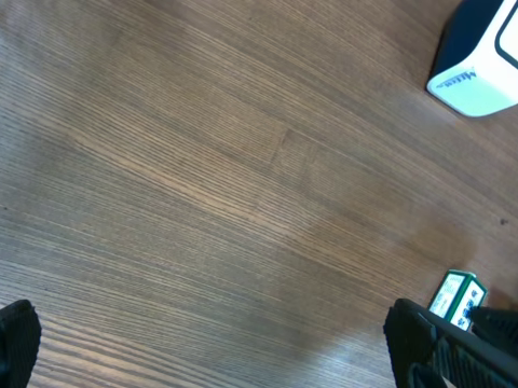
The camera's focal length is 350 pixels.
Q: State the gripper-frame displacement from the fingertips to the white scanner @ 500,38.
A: right 10.5 inches / up 2.4 inches / forward 11.3 inches
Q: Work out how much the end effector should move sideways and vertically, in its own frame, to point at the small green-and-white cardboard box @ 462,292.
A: right 10.1 inches / down 7.0 inches
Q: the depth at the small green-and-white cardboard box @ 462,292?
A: ~14.2 inches
